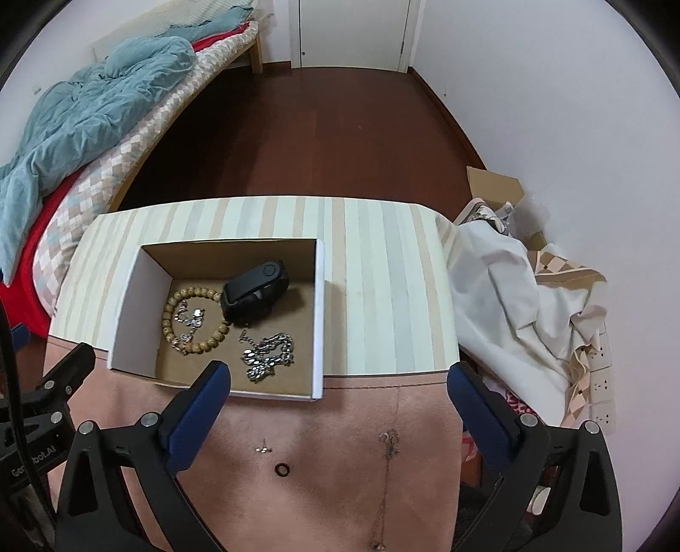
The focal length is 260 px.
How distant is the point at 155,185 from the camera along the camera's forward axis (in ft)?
2.996

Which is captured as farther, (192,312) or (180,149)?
(180,149)

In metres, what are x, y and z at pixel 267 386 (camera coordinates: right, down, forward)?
(-0.063, 0.087, 0.220)

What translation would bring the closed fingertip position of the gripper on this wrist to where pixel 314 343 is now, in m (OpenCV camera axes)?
(-0.016, -0.001, 0.038)

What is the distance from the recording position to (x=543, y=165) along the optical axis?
57.5 centimetres

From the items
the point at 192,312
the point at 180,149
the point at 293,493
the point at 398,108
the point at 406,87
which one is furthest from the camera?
the point at 406,87

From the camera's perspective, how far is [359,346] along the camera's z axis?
0.788 ft

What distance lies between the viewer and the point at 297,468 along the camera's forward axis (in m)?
0.191

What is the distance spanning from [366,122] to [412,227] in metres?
1.147

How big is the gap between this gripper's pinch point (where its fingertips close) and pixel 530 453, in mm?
98

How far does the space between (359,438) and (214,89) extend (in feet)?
7.190

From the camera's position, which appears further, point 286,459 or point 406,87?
point 406,87

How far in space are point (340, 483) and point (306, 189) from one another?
912mm

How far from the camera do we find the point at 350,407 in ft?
0.712

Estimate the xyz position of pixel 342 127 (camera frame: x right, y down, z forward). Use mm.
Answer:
(22, -796, 1113)

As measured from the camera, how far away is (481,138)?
913mm

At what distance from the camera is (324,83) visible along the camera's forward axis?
1.378 metres

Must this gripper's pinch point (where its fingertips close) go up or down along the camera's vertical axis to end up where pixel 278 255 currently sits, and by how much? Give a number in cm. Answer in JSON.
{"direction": "up", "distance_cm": 6.5}

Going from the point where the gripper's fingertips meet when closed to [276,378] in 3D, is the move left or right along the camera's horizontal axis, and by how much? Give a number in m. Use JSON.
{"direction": "left", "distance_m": 0.056}

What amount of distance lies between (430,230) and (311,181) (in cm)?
74.8

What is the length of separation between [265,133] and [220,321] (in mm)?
1162

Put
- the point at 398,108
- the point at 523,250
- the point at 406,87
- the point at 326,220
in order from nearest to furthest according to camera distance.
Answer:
the point at 326,220, the point at 523,250, the point at 398,108, the point at 406,87

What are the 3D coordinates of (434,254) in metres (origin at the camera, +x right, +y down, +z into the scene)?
(0.111, -0.041, 0.287)

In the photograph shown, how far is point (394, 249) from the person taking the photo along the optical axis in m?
0.286

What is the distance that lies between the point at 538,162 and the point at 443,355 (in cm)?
81.7

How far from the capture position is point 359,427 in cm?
20.9
